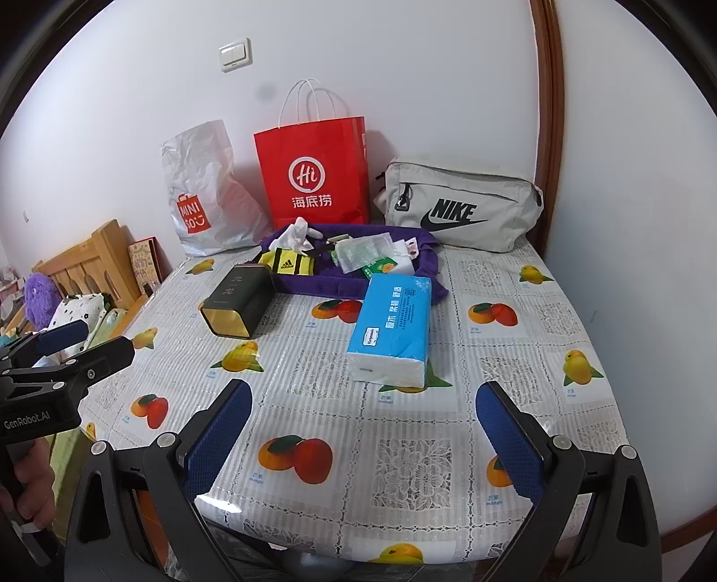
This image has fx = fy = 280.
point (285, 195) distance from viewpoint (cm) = 59
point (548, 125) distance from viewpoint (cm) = 48
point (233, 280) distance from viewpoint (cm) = 42
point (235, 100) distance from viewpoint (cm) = 52
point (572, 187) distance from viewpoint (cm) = 50
